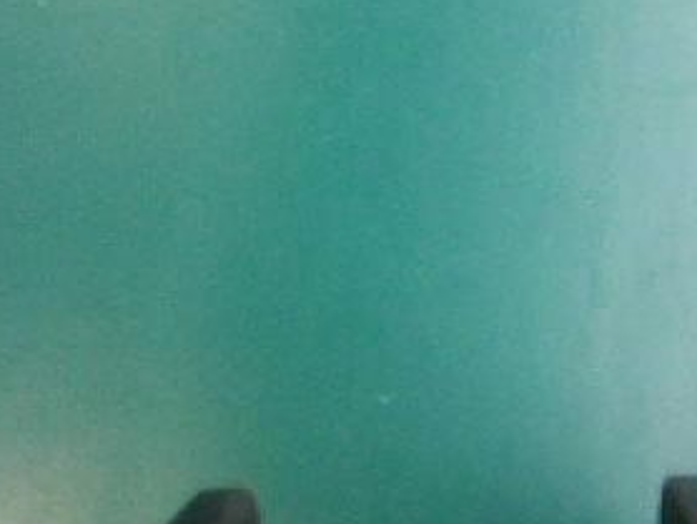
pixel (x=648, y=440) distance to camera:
17.3 centimetres
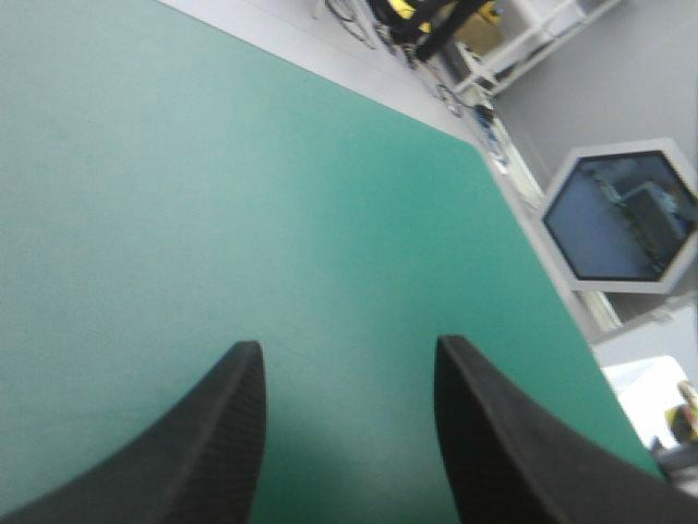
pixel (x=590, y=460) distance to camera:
7.1 centimetres
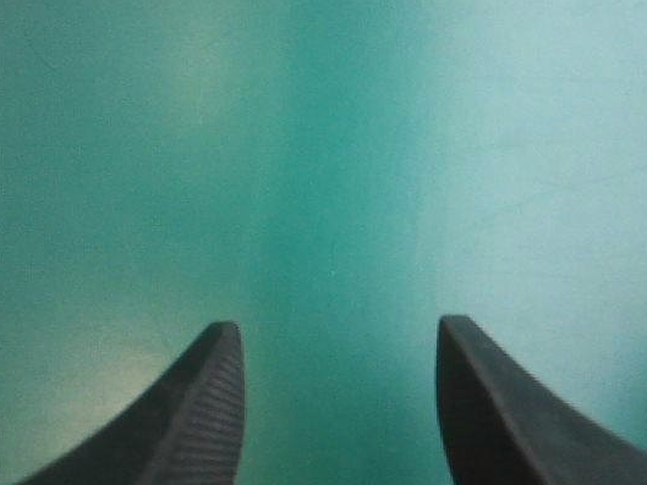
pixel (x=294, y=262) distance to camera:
23.4 centimetres
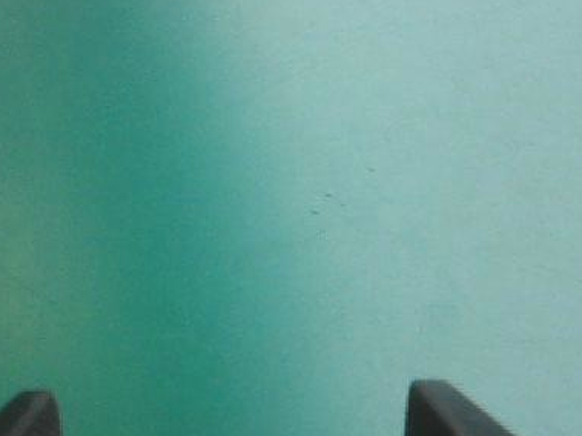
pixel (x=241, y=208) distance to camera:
43.0 centimetres
